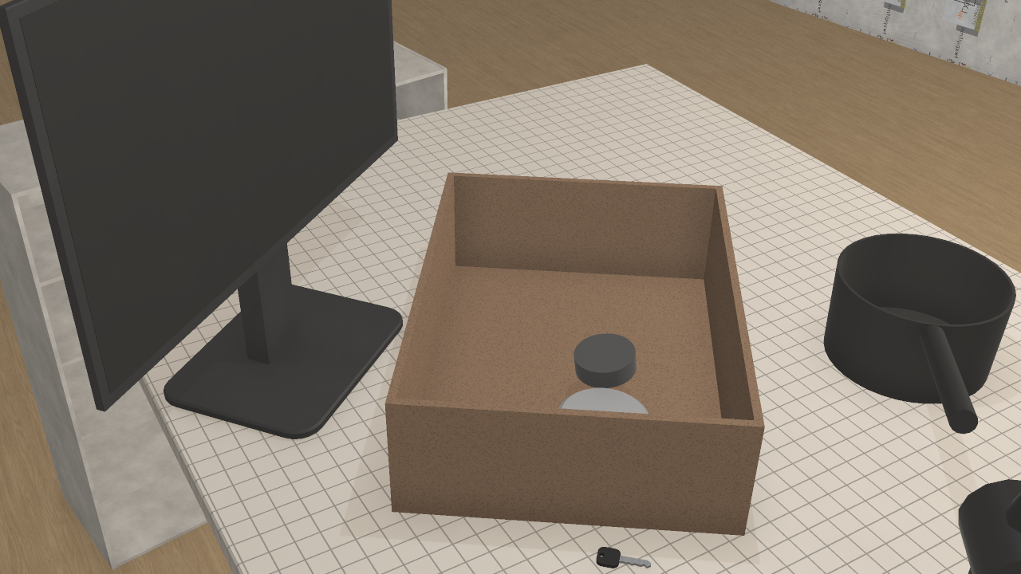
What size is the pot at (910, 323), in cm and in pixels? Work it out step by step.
Physical size ≈ 16.2 cm
Opposite edges: (830, 299), (997, 350)
Apparent size = √((997 − 830)² + (350 − 299)²) = 175 px
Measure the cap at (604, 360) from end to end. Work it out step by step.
Physical size ≈ 5.8 cm
Opposite edges: (574, 360), (636, 360)
Apparent size = 636 − 574 = 62 px
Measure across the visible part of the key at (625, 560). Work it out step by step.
Physical size ≈ 4.4 cm
Opposite edges: (597, 555), (650, 565)
Apparent size = √((650 − 597)² + (565 − 555)²) = 54 px
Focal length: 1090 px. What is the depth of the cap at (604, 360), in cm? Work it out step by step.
Distance = focal length × physical size ÷ apparent size = 1090 × 5.8 ÷ 62 = 102.0 cm
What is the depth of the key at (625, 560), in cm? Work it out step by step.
Distance = focal length × physical size ÷ apparent size = 1090 × 4.4 ÷ 54 = 88.8 cm
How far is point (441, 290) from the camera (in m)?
1.143
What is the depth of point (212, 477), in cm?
96.9
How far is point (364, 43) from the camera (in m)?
1.115
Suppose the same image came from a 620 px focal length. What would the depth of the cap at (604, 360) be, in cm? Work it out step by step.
Distance = focal length × physical size ÷ apparent size = 620 × 5.8 ÷ 62 = 58.0 cm
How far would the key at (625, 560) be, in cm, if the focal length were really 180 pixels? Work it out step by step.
Distance = focal length × physical size ÷ apparent size = 180 × 4.4 ÷ 54 = 14.7 cm
